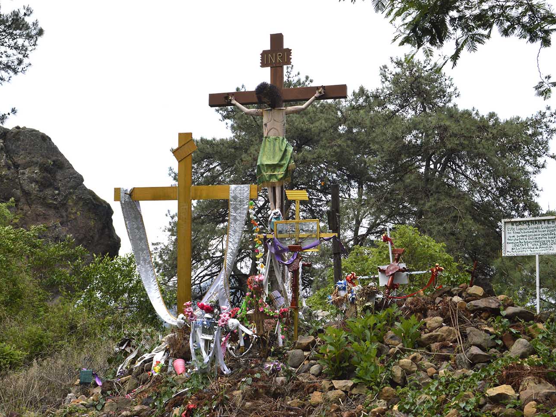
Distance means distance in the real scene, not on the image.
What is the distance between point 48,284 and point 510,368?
8.46m

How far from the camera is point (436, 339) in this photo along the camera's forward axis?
6.92 meters

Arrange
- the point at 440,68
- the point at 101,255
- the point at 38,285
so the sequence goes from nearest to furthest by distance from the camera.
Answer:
the point at 440,68
the point at 38,285
the point at 101,255

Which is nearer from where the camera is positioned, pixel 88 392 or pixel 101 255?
pixel 88 392

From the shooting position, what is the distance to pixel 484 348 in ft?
21.7

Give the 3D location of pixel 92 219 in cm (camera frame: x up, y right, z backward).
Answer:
(-25, -419, -1524)

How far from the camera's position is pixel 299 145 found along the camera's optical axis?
17211mm

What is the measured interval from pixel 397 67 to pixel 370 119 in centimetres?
190

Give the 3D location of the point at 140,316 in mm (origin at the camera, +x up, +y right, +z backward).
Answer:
(-1777, -2279, -11111)

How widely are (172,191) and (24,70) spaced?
877cm

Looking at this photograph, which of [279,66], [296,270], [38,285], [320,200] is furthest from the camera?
[320,200]

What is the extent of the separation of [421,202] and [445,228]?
925 mm

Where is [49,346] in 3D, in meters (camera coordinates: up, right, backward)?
(-1.97, -3.26, -9.62)

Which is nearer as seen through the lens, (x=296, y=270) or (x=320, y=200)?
(x=296, y=270)

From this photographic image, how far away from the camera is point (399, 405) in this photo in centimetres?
577

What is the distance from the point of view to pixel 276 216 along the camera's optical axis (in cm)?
860

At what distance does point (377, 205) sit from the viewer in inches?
620

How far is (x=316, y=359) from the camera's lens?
282 inches

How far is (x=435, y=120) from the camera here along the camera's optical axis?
15064 mm

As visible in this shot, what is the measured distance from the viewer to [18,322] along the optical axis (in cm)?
1002

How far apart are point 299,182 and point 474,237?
4.59 metres

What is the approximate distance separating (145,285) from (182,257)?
680 millimetres

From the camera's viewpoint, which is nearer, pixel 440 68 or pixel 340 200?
pixel 440 68
